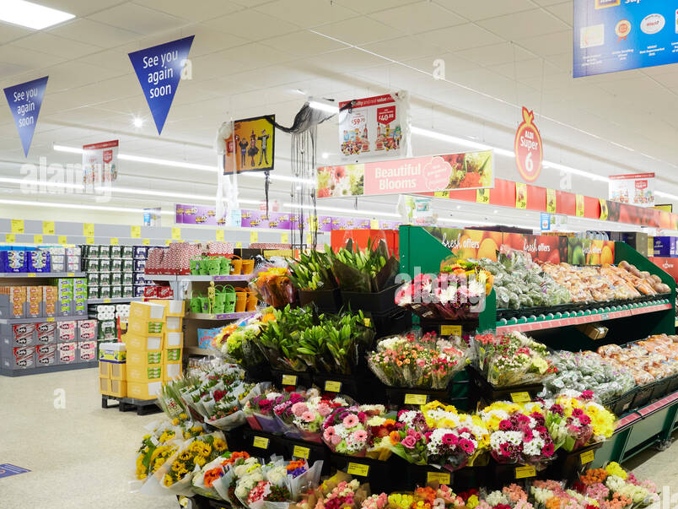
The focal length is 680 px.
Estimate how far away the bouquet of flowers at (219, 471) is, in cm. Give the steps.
Opposite edges: (193, 491), (248, 453)
Actual size: about 33.4 cm
Size in pixels = sqrt((248 - 193)^2 + (491 - 453)^2) = 67 px
Distance = focal length * actual size / size in pixels = 680 * 33.4 / 67 = 339.0 cm
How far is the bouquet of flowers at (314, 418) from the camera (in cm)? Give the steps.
Opposite edges: (340, 396), (305, 440)
Actual size: about 28.2 cm
Size in pixels = sqrt((340 - 305)^2 + (440 - 396)^2) = 56 px
Distance = focal length * actual size / size in pixels = 680 * 28.2 / 56 = 342.4 cm
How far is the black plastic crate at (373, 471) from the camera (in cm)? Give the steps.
Opposite edges: (332, 466), (407, 468)
Actual size: about 36.7 cm
Size in pixels = sqrt((407 - 332)^2 + (468 - 466)^2) = 75 px
Distance = focal length * actual size / size in pixels = 680 * 36.7 / 75 = 332.7 cm
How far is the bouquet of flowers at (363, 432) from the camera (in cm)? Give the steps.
Opposite edges: (323, 427), (393, 427)
Actual size: about 33.6 cm
Size in pixels = 393 - 323 = 70 px
Distance = focal length * actual size / size in pixels = 680 * 33.6 / 70 = 326.4 cm
